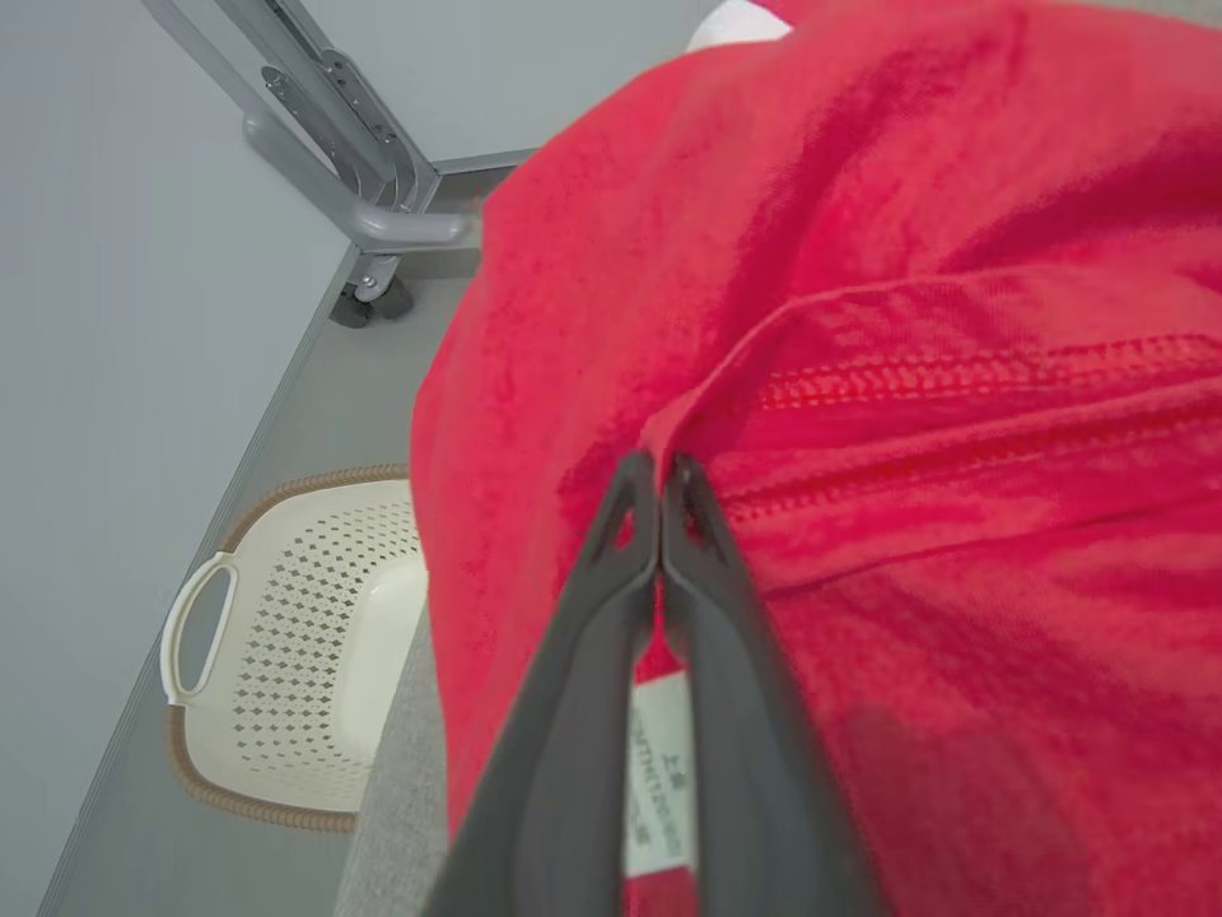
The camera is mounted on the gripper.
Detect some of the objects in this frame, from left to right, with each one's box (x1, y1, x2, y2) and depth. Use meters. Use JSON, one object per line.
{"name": "gray metal wheeled stand", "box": [143, 0, 480, 327], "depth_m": 0.725}
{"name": "white plastic laundry basket", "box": [160, 466, 426, 830], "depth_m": 0.528}

